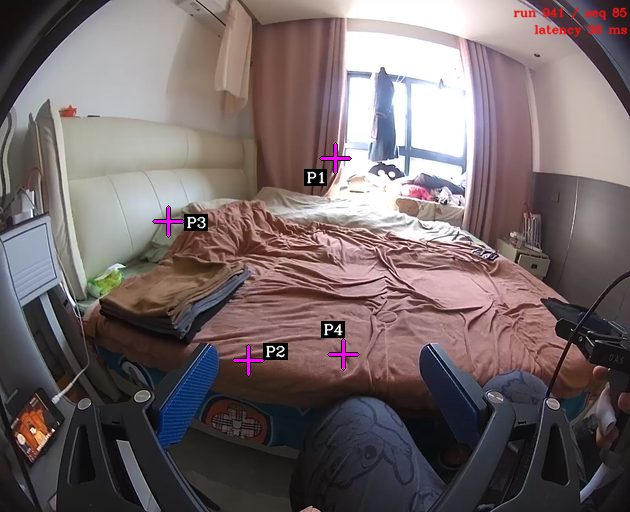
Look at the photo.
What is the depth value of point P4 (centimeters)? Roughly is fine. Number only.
43
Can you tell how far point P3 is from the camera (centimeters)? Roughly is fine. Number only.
88
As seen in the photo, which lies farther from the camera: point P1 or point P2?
point P1
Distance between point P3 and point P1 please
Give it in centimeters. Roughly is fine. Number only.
128
